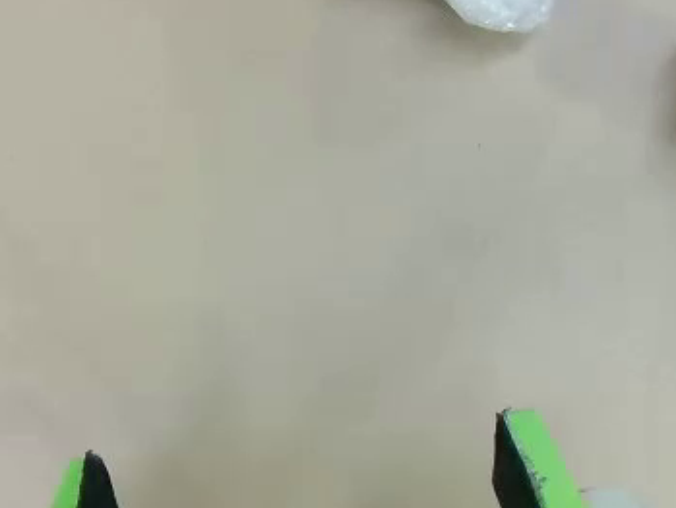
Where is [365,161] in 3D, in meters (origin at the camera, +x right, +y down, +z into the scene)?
(0.010, -0.033, 0.250)

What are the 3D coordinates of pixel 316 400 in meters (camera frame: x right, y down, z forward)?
(-0.007, 0.051, 0.243)

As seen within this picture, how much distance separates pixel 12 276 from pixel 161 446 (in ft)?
0.295

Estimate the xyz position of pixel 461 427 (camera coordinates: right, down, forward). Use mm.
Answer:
(44, 60, 238)

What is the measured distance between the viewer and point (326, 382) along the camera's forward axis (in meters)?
0.243

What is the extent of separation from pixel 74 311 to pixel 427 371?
0.435 feet

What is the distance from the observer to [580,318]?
0.239 metres

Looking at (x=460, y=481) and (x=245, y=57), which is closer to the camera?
(x=460, y=481)

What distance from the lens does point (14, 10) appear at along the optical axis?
0.881ft

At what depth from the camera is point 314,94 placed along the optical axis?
0.254m

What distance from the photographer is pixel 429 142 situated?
0.818 ft

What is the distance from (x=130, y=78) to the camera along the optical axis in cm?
26.1

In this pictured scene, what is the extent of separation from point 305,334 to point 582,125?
126mm

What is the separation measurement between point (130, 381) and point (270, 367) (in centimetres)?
5.3

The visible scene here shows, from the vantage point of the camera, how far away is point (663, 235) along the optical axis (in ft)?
0.785

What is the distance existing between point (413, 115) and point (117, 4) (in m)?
0.129

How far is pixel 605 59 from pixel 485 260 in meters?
0.091

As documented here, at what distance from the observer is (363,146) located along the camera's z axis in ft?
0.823

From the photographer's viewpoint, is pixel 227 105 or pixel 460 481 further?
pixel 227 105

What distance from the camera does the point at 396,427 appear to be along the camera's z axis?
0.240 m
